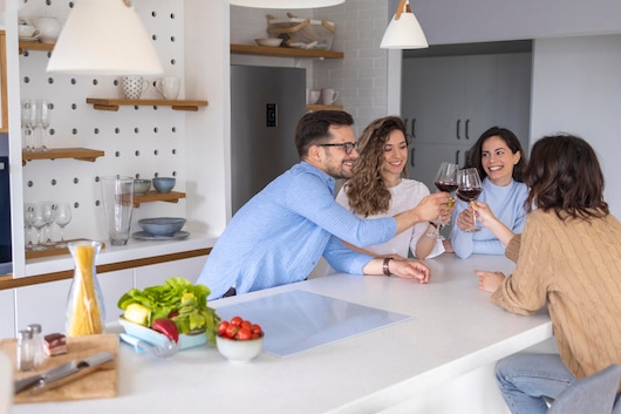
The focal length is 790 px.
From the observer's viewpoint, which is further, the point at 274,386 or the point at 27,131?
the point at 27,131

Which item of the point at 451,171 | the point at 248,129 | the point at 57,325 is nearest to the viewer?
the point at 451,171

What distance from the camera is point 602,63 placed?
612 centimetres

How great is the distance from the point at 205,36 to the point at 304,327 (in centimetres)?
298

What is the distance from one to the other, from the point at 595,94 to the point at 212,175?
316 cm

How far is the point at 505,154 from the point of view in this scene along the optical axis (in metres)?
3.90

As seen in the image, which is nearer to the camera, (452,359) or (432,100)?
(452,359)

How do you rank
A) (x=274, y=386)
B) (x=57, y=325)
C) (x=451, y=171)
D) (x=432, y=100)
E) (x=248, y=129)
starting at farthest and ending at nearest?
(x=432, y=100) > (x=248, y=129) > (x=57, y=325) > (x=451, y=171) > (x=274, y=386)

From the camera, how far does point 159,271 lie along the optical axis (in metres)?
4.58

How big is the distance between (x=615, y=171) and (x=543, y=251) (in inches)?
156

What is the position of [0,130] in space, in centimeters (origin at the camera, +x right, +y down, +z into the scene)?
(-148, -36, 379)

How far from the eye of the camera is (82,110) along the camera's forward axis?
4.58 meters

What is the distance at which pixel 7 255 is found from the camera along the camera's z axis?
3903 millimetres

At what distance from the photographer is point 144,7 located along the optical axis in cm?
486

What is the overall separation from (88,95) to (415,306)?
270 centimetres

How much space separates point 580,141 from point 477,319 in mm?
718

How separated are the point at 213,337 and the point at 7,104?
2.23 m

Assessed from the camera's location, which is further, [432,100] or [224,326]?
[432,100]

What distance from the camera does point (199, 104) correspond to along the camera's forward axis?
4839 mm

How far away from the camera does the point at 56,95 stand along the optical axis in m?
4.45

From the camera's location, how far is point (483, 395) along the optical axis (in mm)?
3013

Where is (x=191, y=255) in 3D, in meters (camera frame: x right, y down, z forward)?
(-0.71, 0.29, 4.77)

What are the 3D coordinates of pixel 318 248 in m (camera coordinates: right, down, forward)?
(0.03, 0.16, 3.19)
